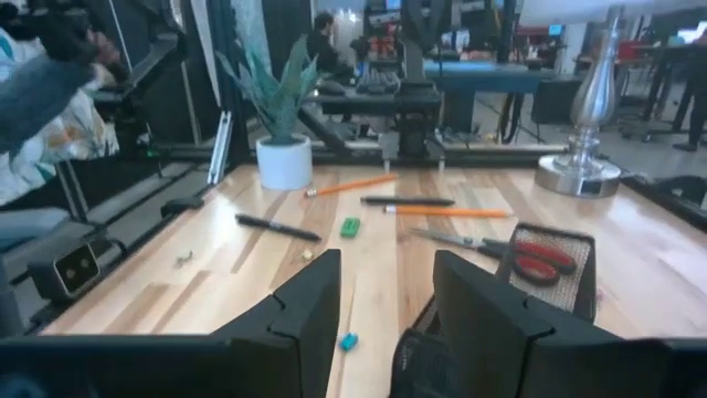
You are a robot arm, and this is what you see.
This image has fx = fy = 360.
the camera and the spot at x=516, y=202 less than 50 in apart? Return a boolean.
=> true
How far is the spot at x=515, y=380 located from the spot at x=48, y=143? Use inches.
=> The distance separating the spot at x=515, y=380 and the spot at x=48, y=143 is roughly 105.8 in.
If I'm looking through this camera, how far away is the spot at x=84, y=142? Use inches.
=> Seen from the camera, the spot at x=84, y=142 lies at a depth of 90.5 in.
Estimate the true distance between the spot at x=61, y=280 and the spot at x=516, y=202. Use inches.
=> In the real scene, the spot at x=61, y=280 and the spot at x=516, y=202 are separated by 22.9 in, point to point.
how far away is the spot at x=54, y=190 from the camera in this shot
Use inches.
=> The camera is separated from the spot at x=54, y=190 by 84.0 in.
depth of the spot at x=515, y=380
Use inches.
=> The spot at x=515, y=380 lies at roughly 2.5 in from the camera.
